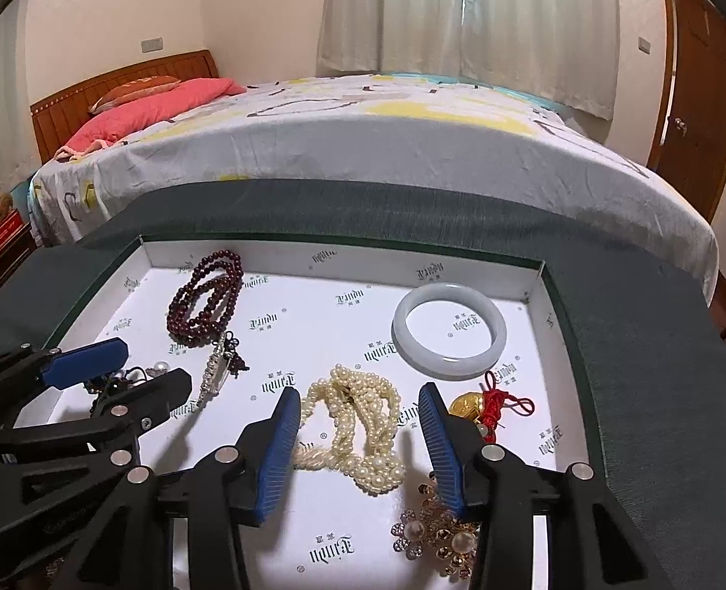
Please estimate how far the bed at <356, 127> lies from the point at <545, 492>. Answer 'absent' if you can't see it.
427 millimeters.
